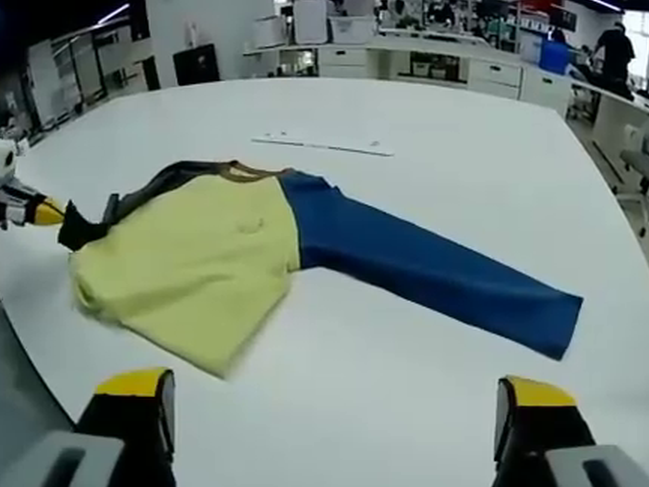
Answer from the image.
What is the Euclidean distance between the spot at (187, 400) and the spot at (425, 346) (cm)?
=> 21.3 cm.
Is it the case that the spot at (425, 346) lies farther from the camera than the spot at (413, 423)?
=> Yes.
Say how far the spot at (385, 409) is from the spot at (493, 117). I need it in cm.
=> 73.5 cm.
how far between the spot at (413, 423) and the spot at (241, 137)
I need it in cm.
=> 62.2 cm.
Please tell me whether the spot at (187, 400) or the spot at (493, 117) is farther from the camera.
=> The spot at (493, 117).
Is the distance from the camera to the spot at (507, 146) greater than the distance to the spot at (385, 409)?
=> Yes.
Could you estimate how far the spot at (241, 137) is from the camera (cm)?
=> 64.5 cm.
